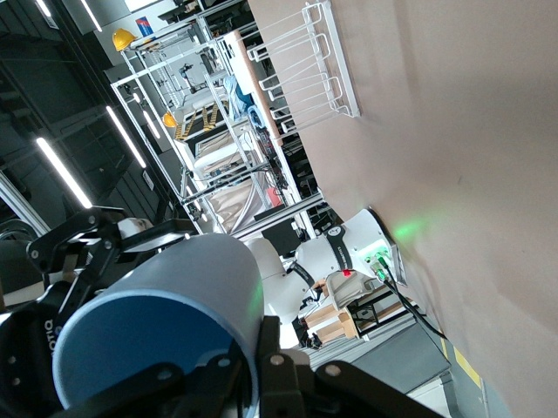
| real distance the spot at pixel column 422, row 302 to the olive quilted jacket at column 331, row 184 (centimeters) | Olive quilted jacket not visible |
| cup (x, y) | column 166, row 313 |
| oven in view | N |
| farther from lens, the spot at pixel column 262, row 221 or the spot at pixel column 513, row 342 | spot at pixel column 262, row 221 |
